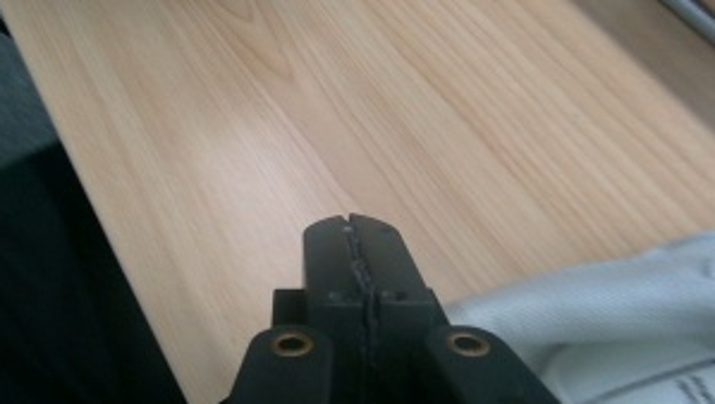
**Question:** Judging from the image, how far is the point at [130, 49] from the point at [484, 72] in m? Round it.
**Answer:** approx. 0.16 m

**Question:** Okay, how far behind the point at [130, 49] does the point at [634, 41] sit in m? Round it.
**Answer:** approx. 0.05 m

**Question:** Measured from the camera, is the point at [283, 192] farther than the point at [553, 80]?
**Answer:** no

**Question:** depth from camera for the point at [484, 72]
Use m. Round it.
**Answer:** approx. 0.25 m

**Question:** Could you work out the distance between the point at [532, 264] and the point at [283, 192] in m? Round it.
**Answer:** approx. 0.10 m

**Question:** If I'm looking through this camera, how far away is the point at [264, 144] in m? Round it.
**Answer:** approx. 0.22 m

